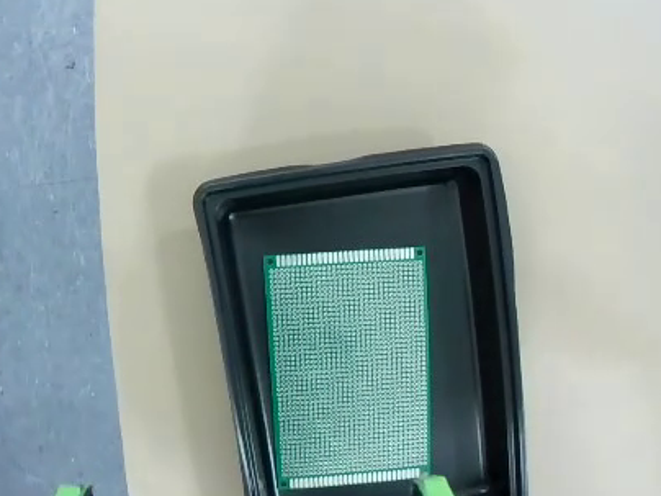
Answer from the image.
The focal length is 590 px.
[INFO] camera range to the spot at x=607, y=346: 0.30 m
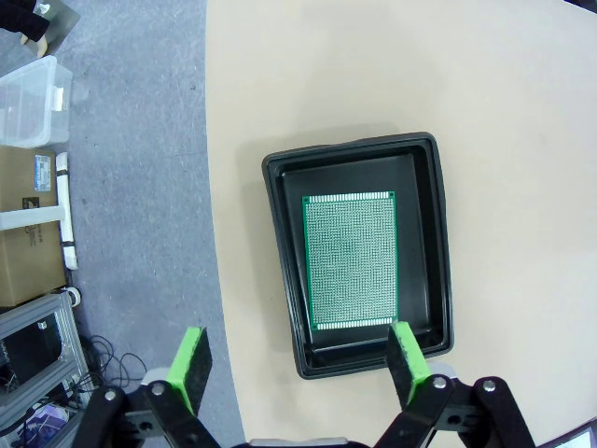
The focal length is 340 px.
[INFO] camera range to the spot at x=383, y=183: 0.28 m
